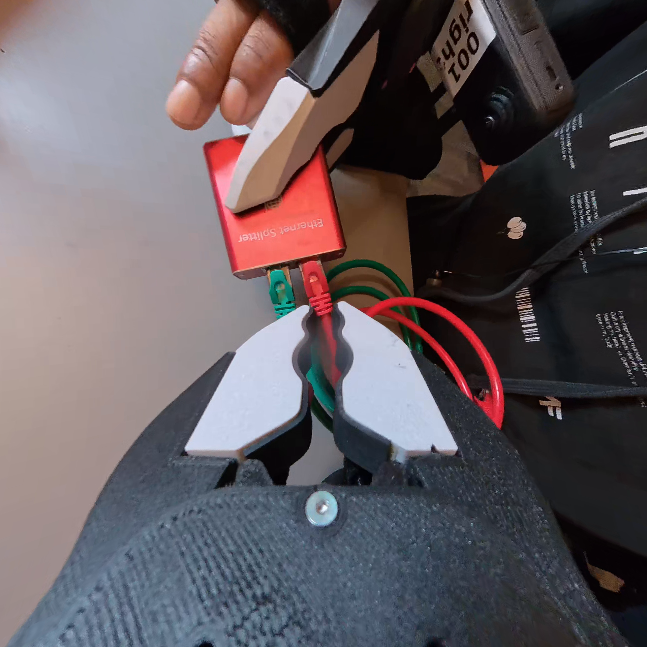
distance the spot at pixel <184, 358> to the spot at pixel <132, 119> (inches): 6.1
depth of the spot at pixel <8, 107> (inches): 5.7
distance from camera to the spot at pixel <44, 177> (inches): 5.8
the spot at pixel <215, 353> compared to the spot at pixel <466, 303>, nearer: spot at pixel <215, 353>
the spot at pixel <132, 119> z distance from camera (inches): 6.8
